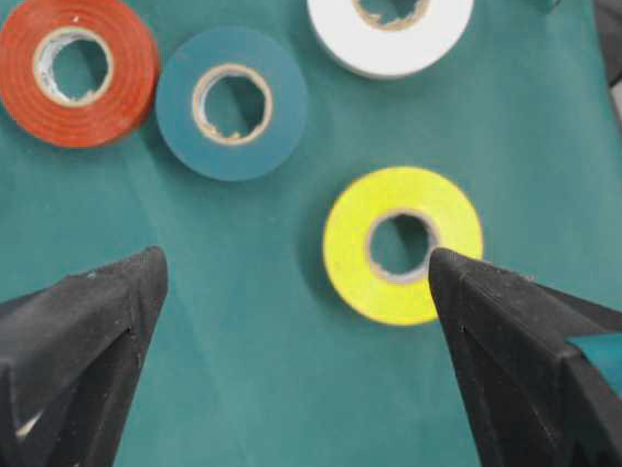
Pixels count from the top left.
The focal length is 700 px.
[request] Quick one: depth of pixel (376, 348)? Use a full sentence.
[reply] Along the camera's viewing axis, pixel (376, 348) is 35.4 cm out.
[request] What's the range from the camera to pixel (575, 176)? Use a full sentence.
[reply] Pixel (575, 176) sits 34.9 cm from the camera.
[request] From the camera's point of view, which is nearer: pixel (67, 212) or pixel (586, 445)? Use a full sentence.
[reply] Between pixel (67, 212) and pixel (586, 445), the one that comes first in depth is pixel (586, 445).
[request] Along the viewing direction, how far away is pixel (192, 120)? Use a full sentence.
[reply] The depth of pixel (192, 120) is 32.6 cm.
